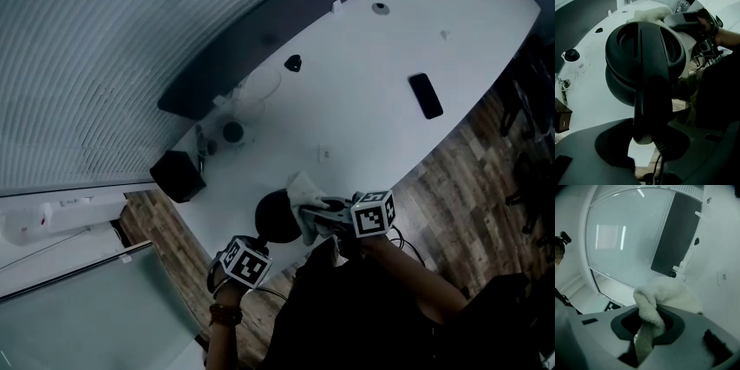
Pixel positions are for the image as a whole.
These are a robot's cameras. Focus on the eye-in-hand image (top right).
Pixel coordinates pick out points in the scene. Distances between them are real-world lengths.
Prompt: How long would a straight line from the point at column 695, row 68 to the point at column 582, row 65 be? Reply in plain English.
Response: As the crow flies, the point at column 695, row 68 to the point at column 582, row 65 is 219.4 cm.

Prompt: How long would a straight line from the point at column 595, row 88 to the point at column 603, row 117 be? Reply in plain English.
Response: As the crow flies, the point at column 595, row 88 to the point at column 603, row 117 is 12.3 cm.

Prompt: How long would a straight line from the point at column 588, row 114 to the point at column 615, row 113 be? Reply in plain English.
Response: As the crow flies, the point at column 588, row 114 to the point at column 615, row 113 is 11.9 cm.

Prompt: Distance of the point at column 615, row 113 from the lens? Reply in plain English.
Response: The point at column 615, row 113 has a depth from the camera of 23.2 cm.

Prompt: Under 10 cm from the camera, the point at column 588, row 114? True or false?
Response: false

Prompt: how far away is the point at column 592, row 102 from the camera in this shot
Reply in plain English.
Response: The point at column 592, row 102 lies at roughly 21.0 cm from the camera.

